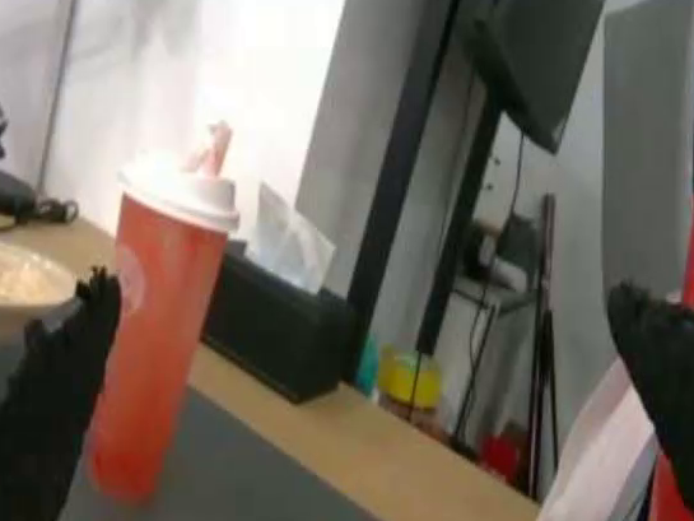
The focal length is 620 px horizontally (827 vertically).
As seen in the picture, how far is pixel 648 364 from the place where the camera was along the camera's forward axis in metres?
0.114

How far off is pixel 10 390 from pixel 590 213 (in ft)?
9.134

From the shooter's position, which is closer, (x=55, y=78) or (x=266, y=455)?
(x=266, y=455)

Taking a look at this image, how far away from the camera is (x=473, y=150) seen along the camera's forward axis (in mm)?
1474

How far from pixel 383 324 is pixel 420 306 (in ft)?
0.759

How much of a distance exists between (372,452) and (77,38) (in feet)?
2.682

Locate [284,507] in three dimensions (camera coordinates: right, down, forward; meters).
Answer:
(-0.056, 0.164, 0.536)

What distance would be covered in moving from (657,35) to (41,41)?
1402 mm

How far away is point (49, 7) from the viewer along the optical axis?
1116 millimetres

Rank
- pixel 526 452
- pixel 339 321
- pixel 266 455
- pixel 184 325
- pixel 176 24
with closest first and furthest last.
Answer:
pixel 184 325, pixel 266 455, pixel 339 321, pixel 176 24, pixel 526 452

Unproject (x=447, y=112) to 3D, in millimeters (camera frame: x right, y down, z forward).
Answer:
(202, -225, 1286)

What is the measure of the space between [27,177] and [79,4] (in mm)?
261

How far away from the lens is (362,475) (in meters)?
0.650

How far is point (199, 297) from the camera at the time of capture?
1.439 feet

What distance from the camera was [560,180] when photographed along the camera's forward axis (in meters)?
2.693

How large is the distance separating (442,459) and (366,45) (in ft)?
1.594

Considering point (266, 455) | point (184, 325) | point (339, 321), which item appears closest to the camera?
point (184, 325)

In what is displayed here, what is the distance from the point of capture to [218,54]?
988mm

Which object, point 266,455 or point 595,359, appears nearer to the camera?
point 266,455

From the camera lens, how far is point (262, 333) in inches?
30.13

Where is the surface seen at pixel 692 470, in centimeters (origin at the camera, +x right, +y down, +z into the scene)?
(5.7, 2.6, 10.4)

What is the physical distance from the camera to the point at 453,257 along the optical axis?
1514 mm
